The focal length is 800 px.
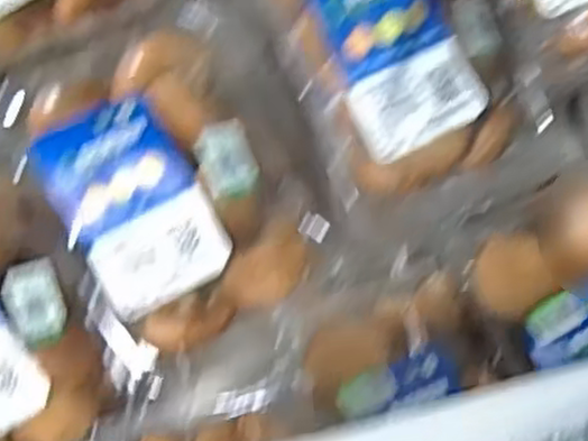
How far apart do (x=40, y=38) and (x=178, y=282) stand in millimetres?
168

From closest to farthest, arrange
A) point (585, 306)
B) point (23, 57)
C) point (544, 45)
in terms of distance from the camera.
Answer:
point (585, 306), point (544, 45), point (23, 57)

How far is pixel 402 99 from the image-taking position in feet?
1.299

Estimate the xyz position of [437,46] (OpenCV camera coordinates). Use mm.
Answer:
(73, -87, 398)

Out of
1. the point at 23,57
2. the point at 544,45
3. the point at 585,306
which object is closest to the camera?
the point at 585,306

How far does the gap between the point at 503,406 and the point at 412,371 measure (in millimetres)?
99

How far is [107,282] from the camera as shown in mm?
409

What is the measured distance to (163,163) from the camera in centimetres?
41.1

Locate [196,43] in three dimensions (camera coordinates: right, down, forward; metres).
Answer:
(-0.050, -0.094, 0.439)

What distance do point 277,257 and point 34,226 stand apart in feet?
0.429

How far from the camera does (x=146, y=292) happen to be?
407 mm

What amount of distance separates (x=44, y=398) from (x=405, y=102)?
0.780 ft

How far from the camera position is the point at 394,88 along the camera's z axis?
0.395 metres

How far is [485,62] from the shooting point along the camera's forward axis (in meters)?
0.413

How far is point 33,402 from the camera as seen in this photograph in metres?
0.425

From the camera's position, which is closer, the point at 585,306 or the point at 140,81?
the point at 585,306

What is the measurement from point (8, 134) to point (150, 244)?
0.339 ft

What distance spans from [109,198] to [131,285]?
0.045 metres

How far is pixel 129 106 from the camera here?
0.420 metres

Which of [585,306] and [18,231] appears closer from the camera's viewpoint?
[585,306]

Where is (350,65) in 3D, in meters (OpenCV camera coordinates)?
(0.029, -0.077, 0.399)

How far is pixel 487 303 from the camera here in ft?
1.355
